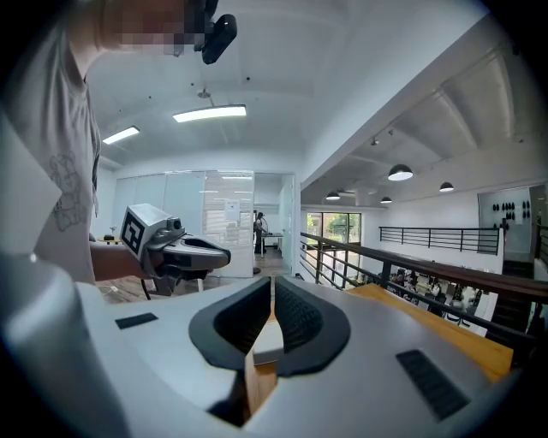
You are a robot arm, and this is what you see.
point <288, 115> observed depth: 2.35 m
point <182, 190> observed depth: 2.54 m
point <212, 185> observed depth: 2.62 m
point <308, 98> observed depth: 1.83 m
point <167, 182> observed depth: 2.51 m
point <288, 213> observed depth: 3.03 m
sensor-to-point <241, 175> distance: 2.69 m
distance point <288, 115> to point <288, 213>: 2.19 m
